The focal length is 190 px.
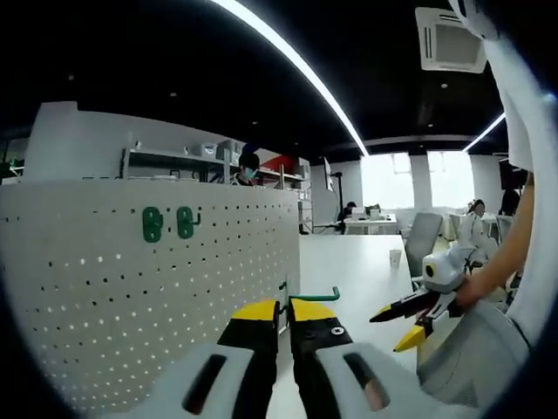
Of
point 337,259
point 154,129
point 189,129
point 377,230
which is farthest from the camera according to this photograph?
point 377,230

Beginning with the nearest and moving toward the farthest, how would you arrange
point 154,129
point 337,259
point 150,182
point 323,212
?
point 150,182
point 337,259
point 154,129
point 323,212

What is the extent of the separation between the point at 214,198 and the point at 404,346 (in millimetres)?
355

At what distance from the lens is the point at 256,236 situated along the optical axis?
14.14 inches

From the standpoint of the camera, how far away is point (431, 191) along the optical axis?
13.866 ft

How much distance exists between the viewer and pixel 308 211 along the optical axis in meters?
4.773

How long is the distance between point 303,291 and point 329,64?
2714mm

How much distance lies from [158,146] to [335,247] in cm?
272.4

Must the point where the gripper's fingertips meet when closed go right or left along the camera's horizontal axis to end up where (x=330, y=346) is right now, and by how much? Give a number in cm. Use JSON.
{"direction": "right", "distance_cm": 2.1}

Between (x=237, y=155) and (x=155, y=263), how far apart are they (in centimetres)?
294.7

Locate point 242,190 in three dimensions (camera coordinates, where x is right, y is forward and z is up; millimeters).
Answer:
(-70, 328, 41)

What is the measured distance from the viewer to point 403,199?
182.83 inches

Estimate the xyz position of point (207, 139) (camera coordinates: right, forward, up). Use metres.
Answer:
(-1.337, 2.976, 1.345)

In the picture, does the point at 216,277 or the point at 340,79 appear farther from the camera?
the point at 340,79

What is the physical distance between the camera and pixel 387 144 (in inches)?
180.32

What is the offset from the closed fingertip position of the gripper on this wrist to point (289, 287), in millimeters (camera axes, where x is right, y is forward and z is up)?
(22, 331, -143)

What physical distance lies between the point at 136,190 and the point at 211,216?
124 mm

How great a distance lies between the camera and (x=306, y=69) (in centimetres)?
159.4

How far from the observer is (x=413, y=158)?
447.9cm

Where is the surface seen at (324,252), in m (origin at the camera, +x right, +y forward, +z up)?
(0.307, 1.267, -0.279)

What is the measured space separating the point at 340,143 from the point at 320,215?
7.200 feet

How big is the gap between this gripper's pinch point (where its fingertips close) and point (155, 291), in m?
0.181

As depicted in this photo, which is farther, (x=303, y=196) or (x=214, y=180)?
(x=303, y=196)

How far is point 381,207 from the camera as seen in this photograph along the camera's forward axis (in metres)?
4.976

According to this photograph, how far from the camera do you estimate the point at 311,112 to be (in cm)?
315.6

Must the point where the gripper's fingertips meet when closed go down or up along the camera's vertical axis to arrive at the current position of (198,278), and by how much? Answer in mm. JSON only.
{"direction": "down", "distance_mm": 46}

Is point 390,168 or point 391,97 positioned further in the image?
point 390,168
